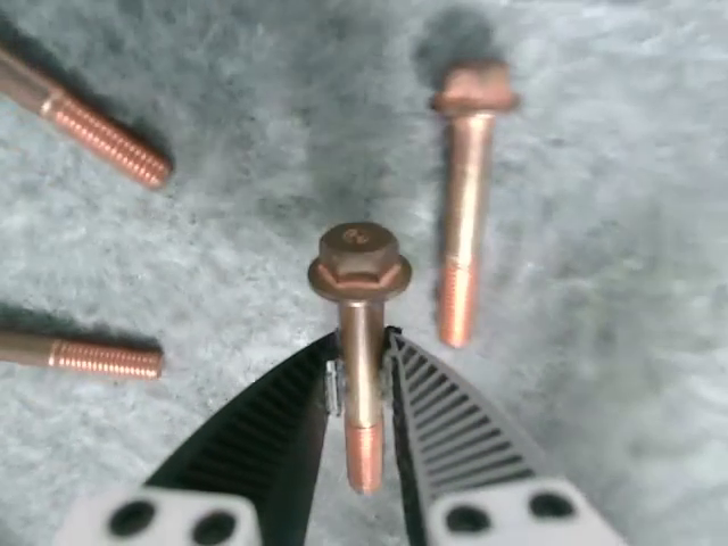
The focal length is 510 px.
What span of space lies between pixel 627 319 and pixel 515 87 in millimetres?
72

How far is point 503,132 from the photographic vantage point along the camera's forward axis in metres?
0.122

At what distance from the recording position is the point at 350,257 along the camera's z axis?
0.330ft

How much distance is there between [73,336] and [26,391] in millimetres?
28

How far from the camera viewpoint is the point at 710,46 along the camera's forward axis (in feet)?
0.373

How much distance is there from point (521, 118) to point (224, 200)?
7.5 centimetres

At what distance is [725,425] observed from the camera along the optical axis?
6.27 inches

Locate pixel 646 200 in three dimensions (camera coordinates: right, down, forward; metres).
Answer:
(0.071, -0.018, 0.129)

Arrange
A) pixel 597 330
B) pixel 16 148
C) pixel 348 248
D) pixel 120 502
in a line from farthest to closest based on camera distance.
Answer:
pixel 597 330
pixel 16 148
pixel 348 248
pixel 120 502

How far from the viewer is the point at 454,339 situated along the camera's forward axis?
0.141 metres

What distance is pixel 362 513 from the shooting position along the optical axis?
0.573ft

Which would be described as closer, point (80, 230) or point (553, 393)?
point (80, 230)

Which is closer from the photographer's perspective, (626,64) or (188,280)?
(626,64)

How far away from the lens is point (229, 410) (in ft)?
0.322

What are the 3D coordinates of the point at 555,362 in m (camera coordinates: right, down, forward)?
(0.056, 0.026, 0.150)

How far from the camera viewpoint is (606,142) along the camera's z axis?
0.123m

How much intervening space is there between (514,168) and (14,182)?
125 mm

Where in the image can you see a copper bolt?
(358, 299)
